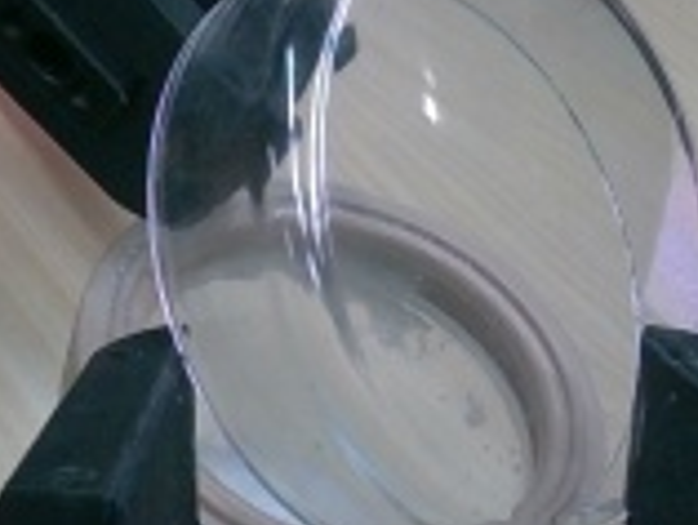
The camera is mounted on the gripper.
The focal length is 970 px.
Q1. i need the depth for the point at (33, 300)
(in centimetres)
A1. That's 24.9 centimetres.

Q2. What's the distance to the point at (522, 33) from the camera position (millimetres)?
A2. Roughly 110 millimetres from the viewpoint.

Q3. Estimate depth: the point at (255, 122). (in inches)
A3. It's roughly 3.9 inches from the lens.

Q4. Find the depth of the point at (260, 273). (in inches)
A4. The depth is 3.9 inches.

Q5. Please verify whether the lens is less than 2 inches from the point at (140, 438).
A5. No.

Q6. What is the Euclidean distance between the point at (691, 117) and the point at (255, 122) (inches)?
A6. Estimated: 15.7 inches.

